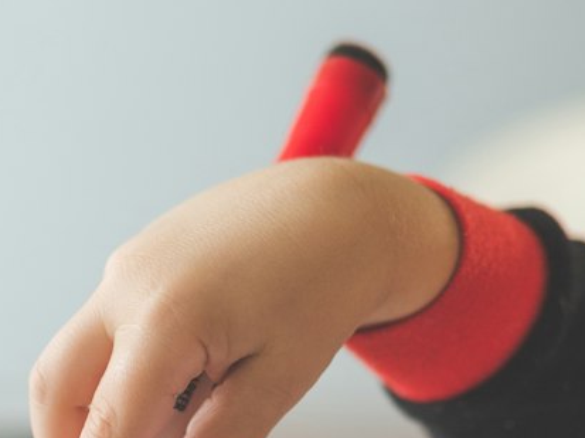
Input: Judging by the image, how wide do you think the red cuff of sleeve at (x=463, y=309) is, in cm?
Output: approx. 5.0 centimeters
